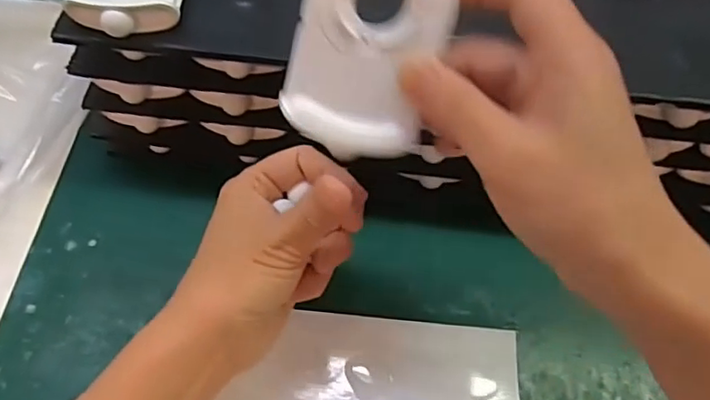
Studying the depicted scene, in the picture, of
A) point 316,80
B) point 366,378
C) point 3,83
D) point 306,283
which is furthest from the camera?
point 3,83

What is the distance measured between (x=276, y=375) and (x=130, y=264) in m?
0.114

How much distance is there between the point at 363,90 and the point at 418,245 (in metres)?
0.151

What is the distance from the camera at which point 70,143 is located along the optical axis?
391 mm

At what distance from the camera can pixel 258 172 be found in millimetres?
303

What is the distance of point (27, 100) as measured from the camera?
43.1 centimetres

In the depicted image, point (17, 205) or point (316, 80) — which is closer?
point (316, 80)

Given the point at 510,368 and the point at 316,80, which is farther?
the point at 510,368

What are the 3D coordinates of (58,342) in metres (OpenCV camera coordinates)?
(-0.166, 0.079, 0.327)

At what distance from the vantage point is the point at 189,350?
0.261 m

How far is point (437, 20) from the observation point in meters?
0.231

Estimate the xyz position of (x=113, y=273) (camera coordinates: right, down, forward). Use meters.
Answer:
(-0.146, 0.044, 0.353)

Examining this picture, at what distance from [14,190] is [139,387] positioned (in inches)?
7.04

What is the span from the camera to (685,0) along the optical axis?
0.352 metres

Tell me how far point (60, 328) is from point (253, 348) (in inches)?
5.08

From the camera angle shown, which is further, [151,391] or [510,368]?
[510,368]

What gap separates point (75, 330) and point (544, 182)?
10.52 inches

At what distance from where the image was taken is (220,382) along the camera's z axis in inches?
10.88

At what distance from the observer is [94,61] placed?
13.21 inches

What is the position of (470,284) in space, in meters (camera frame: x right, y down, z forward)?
(0.069, 0.050, 0.366)

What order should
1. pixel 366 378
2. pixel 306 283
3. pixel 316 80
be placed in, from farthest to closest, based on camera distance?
1. pixel 366 378
2. pixel 306 283
3. pixel 316 80

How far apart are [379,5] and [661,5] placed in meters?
0.204

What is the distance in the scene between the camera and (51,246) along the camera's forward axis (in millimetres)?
358
